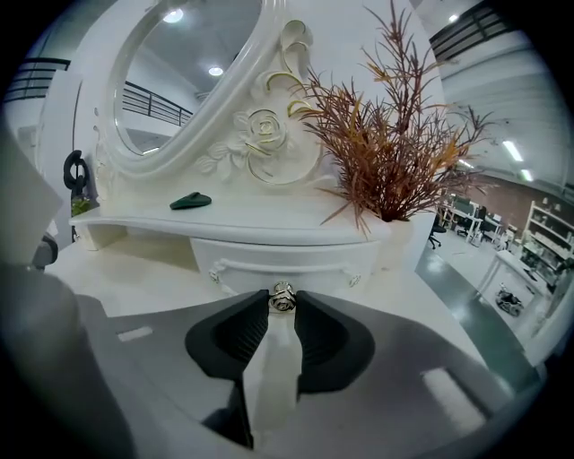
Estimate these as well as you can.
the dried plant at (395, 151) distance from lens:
0.107 m.
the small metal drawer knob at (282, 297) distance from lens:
0.103 m.
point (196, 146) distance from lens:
0.179 m.
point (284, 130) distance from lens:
0.169 m.
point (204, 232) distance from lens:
0.107 m.
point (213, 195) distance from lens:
0.216 m.
